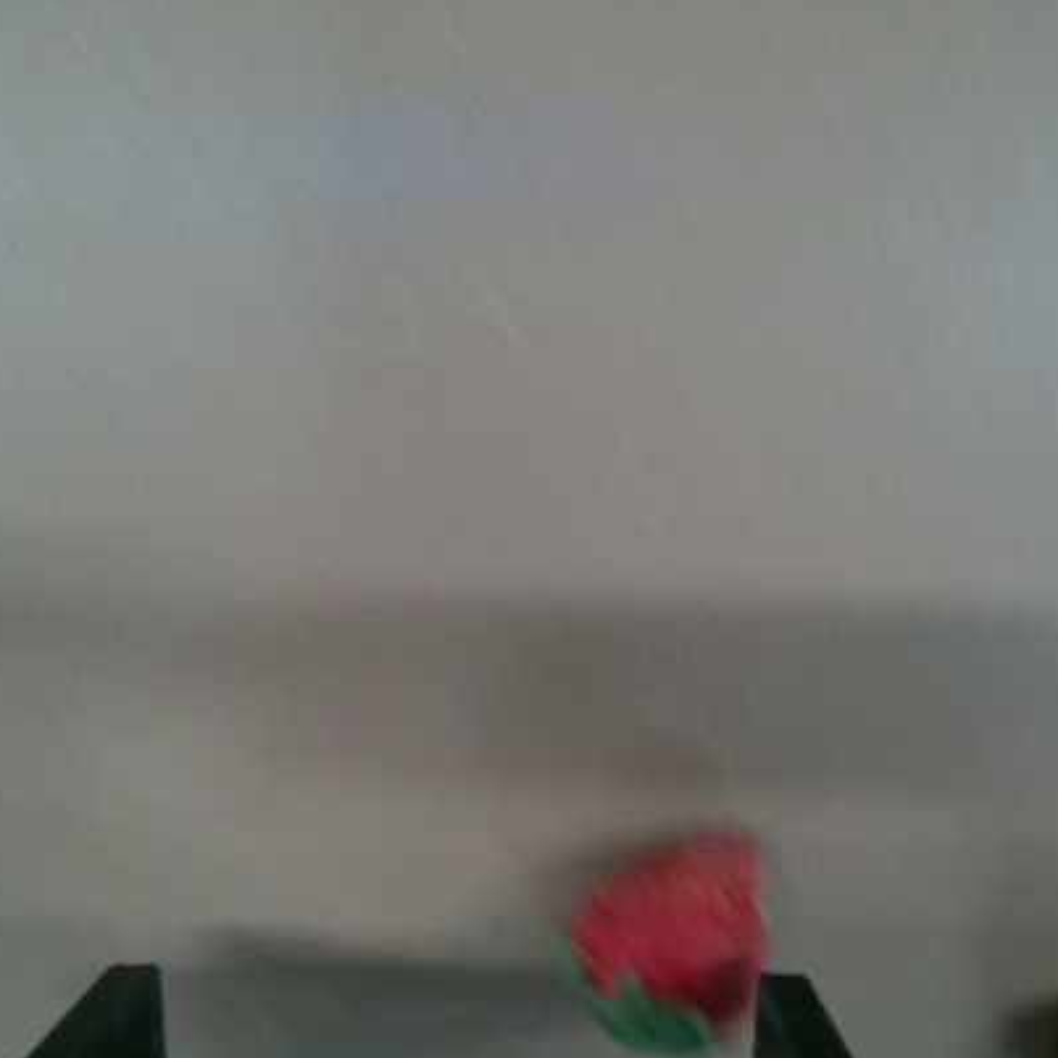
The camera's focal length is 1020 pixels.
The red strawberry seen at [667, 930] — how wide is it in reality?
About 3.0 centimeters.
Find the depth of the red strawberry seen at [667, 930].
About 15.2 centimeters.
